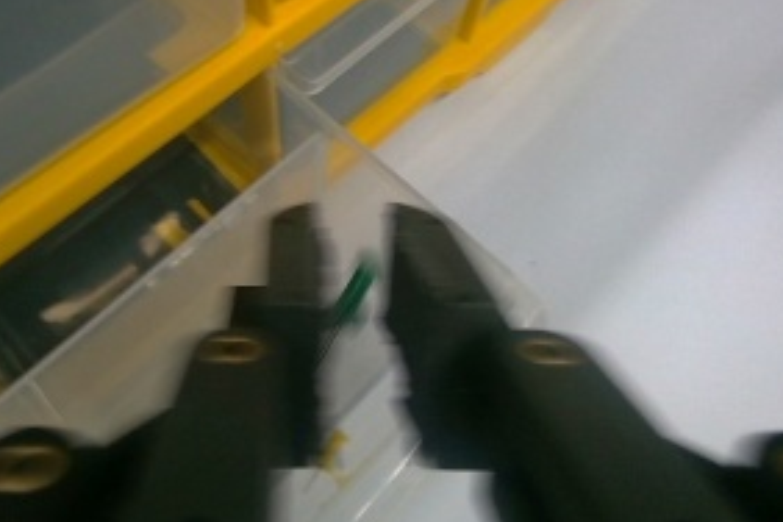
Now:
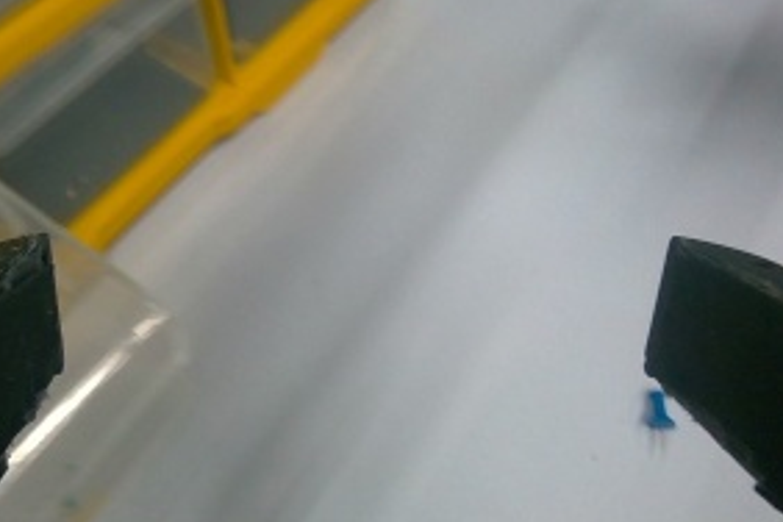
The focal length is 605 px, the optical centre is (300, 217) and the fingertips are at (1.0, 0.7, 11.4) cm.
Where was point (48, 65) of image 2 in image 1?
[371, 5]
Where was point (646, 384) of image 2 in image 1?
out of view
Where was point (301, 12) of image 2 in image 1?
out of view
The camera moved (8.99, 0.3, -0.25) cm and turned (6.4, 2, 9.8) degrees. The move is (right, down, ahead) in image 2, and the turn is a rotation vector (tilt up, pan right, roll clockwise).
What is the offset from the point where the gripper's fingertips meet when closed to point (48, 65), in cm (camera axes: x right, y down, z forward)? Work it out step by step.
In image 1: (371, 5)
Lens distortion: small
Without the rotation = (371, 5) rotated by (-6.4, -2, -9.8) degrees = (318, 72)
Shift in x = 318 - 48 = 270 px
Pixels from centre = 318 - 300 = 18 px
Depth = (focal length · move right - pixels from centre · move ahead) / shift = (605 · 8.99 - 18 · (-0.25)) / 270 = (5438.95 - (-4.5)) / 270 = 5443.45 / 270 = 20.2 cm
Right of the camera = (x - centre x) · depth / focal length = (48 - 300) · 20.2 / 605 = -8.4 cm
Down from the camera = (y - centre y) · depth / focal length = (65 - 217) · 20.2 / 605 = -5.1 cm
Offset = (right, down, depth) - fingertips = (-8.4, -5.1, 20.2) - (1.0, 0.7, 11.4) = (-9.4, -5.8, 8.8) cm
Would the fingertips close on that exact spot? no
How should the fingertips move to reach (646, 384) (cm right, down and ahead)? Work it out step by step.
In image 1: out of view, so can't triangulate
Depth by eye ≈ 23.4 cm
Right of the camera = (x - centre x) · depth / focal length = (646 - 300) · 23.4 / 605 = 13.4 cm
Down from the camera = (y - centre y) · depth / focal length = (384 - 217) · 23.4 / 605 = 6.5 cm
Offset = (right, down, depth) - fingertips = (13.4, 6.5, 23.4) - (1.0, 0.7, 11.4) = (12.4, 5.8, 12.0) cm
Would the fingertips close on that exact spot? no
